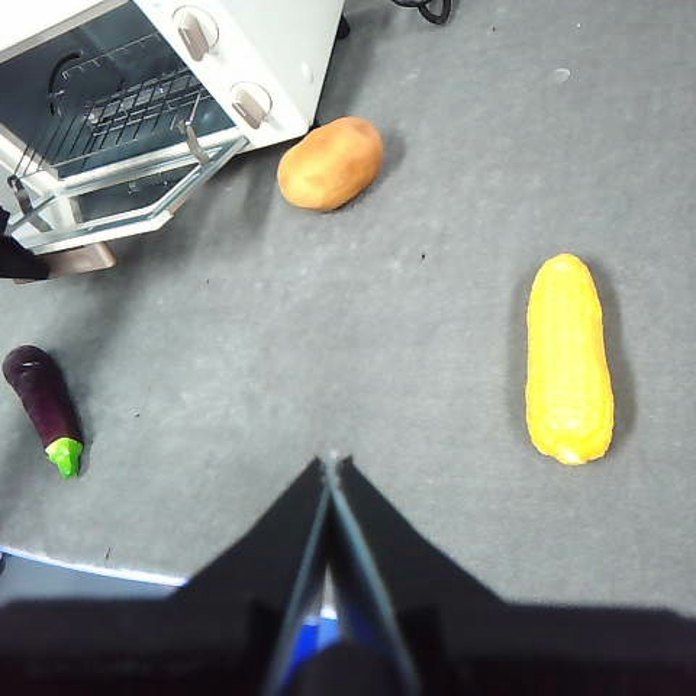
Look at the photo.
Q1. In which horizontal direction must the eggplant be translated to be centred in the frame?
A1. right

Q2. Is the potato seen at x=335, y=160 too wide for fingers limited to a 5 centimetres opening?
A2. yes

Q3. Image-space vertical direction of the potato relative to the eggplant: up or down?
A3. up

Q4. Pretend the robot grabs the potato and brings it to the eggplant. Does the gripper carry it left or right in the frame?
A4. left

